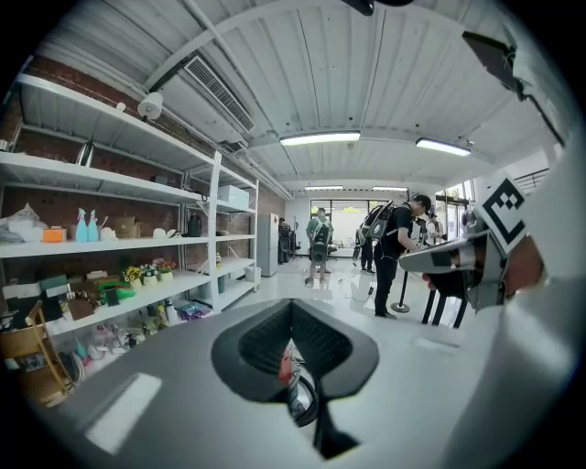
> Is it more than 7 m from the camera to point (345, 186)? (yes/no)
no
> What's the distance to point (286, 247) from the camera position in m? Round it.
~4.5 m
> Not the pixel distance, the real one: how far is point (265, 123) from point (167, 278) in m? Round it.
~2.6 m
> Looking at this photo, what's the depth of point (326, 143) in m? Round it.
~2.5 m
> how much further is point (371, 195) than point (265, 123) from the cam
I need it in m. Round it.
~3.2 m
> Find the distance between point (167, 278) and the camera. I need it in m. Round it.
~1.0 m
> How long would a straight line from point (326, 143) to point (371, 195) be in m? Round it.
~3.7 m
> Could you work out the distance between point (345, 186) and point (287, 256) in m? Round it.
~3.4 m
